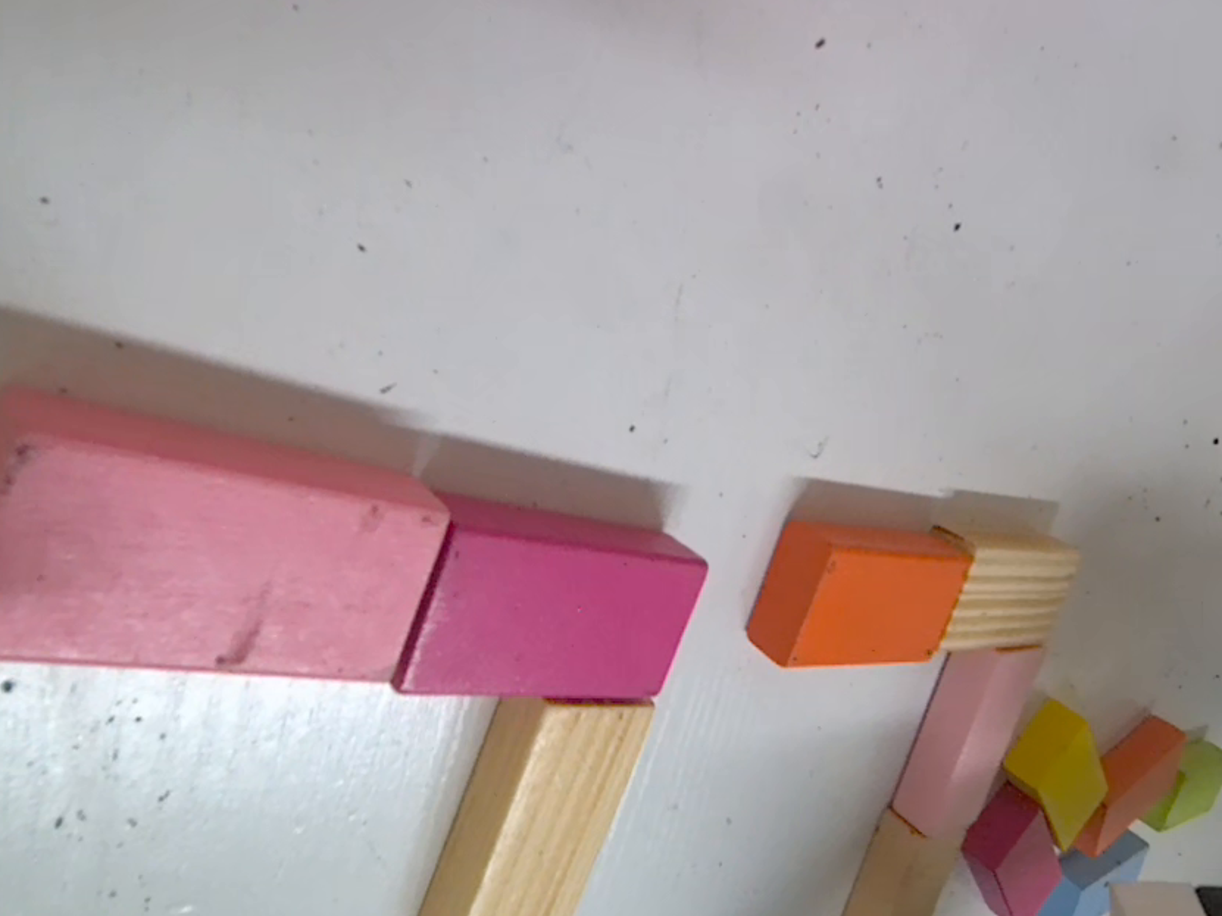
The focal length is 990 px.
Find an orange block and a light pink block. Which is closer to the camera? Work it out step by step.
Orange block: at (855, 602), depth ≈ 22.9 cm
Light pink block: at (962, 741), depth ≈ 29.2 cm
Comparison: 22.9 < 29.2
Closer to the camera: orange block
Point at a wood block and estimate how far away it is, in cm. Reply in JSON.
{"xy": [561, 755], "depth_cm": 18.7}
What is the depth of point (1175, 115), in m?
0.26
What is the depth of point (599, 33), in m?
0.15
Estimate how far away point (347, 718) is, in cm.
17.1
